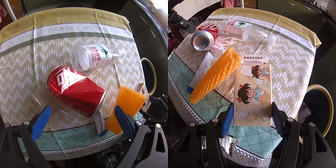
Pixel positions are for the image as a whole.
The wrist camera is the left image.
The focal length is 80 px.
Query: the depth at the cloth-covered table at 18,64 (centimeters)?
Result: Approximately 17.8 cm.
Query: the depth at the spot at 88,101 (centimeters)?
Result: Approximately 12.2 cm.
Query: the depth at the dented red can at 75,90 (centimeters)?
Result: Approximately 13.2 cm.
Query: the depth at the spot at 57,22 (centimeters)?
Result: Approximately 21.2 cm.
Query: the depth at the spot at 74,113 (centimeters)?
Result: Approximately 20.8 cm.
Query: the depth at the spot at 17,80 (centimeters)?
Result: Approximately 17.6 cm.
